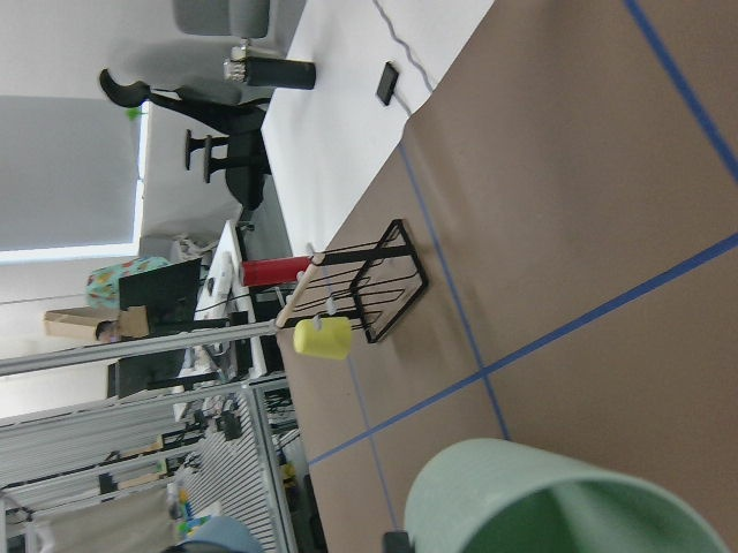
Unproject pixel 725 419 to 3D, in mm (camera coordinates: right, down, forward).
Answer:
(325, 133, 483)

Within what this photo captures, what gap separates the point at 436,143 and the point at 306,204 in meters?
0.881

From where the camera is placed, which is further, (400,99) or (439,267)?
(400,99)

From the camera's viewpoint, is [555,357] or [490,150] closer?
[555,357]

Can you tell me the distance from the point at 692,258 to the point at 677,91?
15.5cm

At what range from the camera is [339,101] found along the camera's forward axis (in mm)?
1379

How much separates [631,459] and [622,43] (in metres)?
0.439

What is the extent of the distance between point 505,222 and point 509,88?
0.173m

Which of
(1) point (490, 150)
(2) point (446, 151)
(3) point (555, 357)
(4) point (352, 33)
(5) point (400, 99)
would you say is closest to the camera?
(3) point (555, 357)

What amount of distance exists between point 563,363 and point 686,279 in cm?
19.4

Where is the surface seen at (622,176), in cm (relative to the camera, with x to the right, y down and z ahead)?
(26.2, -10.1, 55.1)

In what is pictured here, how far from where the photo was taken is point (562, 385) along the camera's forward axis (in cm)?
65.8

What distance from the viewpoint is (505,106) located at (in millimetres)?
691

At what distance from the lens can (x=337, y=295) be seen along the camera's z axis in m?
1.183

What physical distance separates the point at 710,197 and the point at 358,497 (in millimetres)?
1046

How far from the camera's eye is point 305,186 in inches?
65.33

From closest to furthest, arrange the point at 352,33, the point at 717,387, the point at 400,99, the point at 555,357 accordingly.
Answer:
the point at 717,387 → the point at 555,357 → the point at 400,99 → the point at 352,33

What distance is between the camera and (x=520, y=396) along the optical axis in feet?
2.382

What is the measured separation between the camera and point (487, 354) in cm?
78.0

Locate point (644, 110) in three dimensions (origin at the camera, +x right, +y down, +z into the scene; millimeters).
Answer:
(270, -162, 522)

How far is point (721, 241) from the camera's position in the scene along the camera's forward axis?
470 mm

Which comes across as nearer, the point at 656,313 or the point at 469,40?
the point at 656,313

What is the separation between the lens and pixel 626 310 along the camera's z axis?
0.565m
